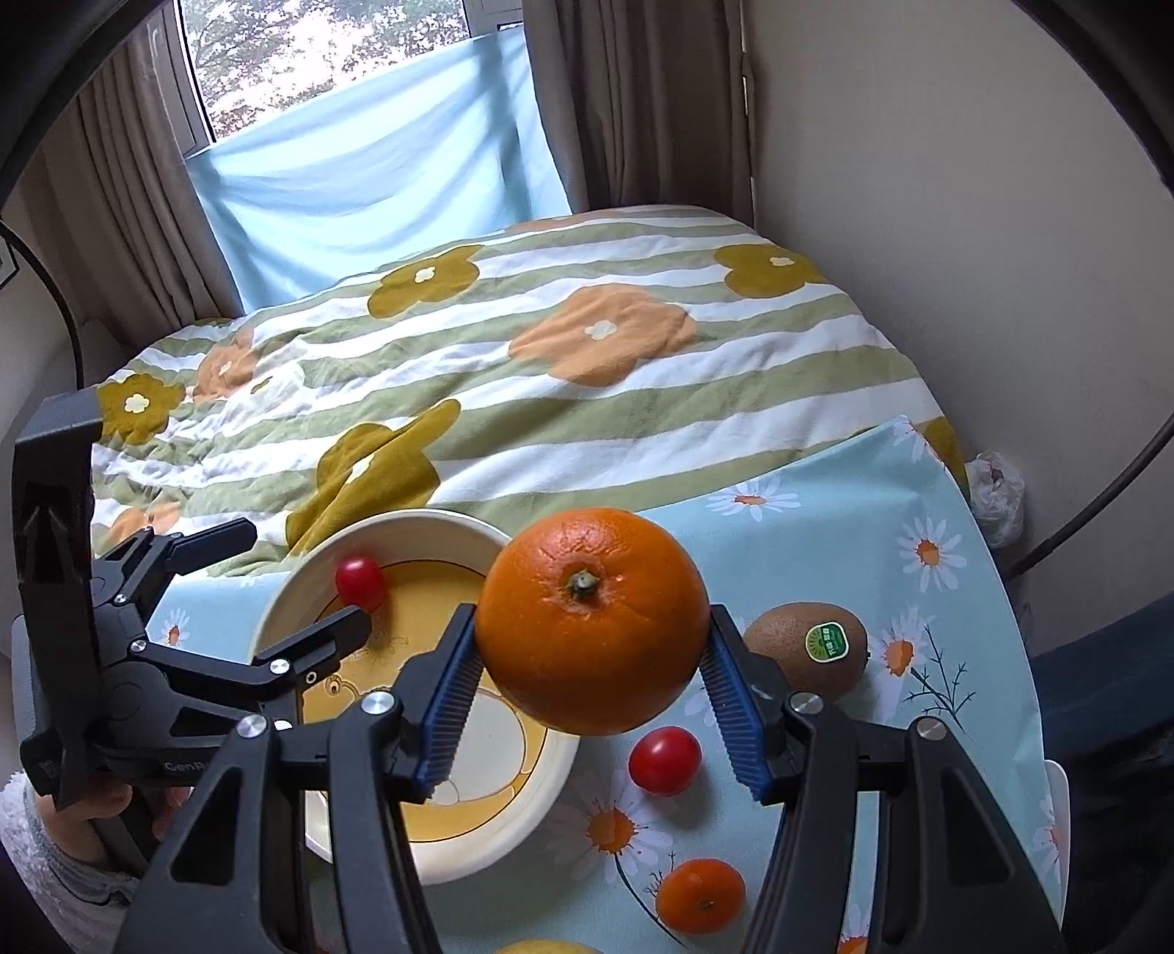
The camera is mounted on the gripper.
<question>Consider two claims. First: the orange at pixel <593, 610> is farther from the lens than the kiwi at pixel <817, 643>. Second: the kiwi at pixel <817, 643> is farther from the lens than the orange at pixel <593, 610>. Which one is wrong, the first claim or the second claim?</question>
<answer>the first claim</answer>
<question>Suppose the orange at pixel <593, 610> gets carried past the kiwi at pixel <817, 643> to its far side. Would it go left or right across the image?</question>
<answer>right</answer>
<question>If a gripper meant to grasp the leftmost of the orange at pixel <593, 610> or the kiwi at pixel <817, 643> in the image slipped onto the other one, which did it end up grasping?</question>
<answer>the kiwi</answer>
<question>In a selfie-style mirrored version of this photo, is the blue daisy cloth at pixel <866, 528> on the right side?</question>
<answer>no</answer>
